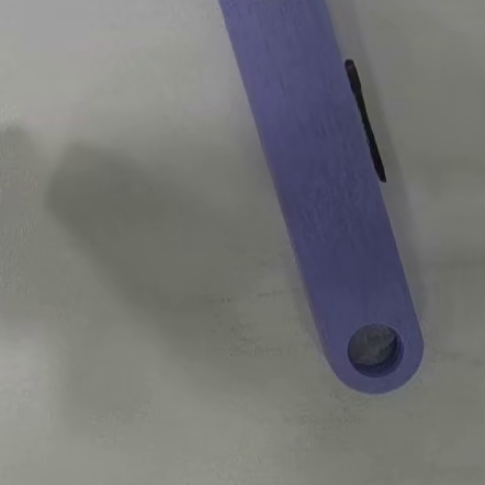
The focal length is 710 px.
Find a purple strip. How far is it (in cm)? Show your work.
Location: (277, 24)
Endpoints: (271, 171), (366, 142)
Size in the image = √((366 - 271)² + (171 - 142)²) = 99 px
Actual size ≈ 1.8 cm
Distance from the camera = focal length × actual size / size in the image = 710 × 1.8 / 99 = 12.9 cm
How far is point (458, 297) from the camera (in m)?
0.136
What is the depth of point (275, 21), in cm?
12.6
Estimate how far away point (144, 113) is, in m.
0.136
